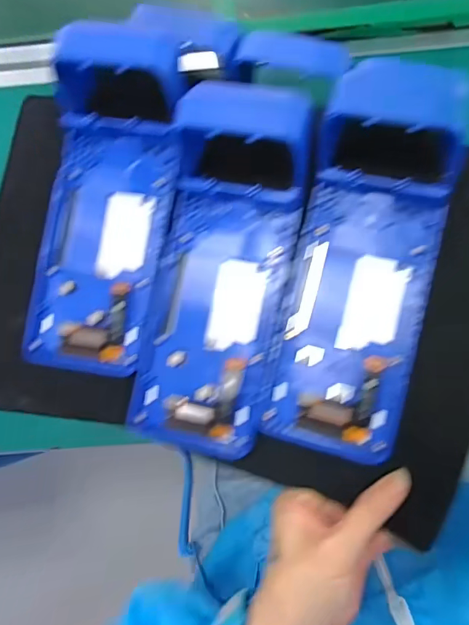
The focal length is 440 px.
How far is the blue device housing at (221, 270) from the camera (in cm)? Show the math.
Edges: (251, 84), (193, 451)
True size ≈ 23.4 cm
Size in pixels = √((251 - 193)² + (451 - 84)²) = 372 px
Depth = focal length · true size / size in pixels = 440 · 23.4 / 372 = 27.7 cm
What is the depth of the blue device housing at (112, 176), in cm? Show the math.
Edges: (124, 23), (88, 372)
True size ≈ 23.4 cm
Size in pixels = √((124 - 88)² + (372 - 23)²) = 351 px
Depth = focal length · true size / size in pixels = 440 · 23.4 / 351 = 29.3 cm
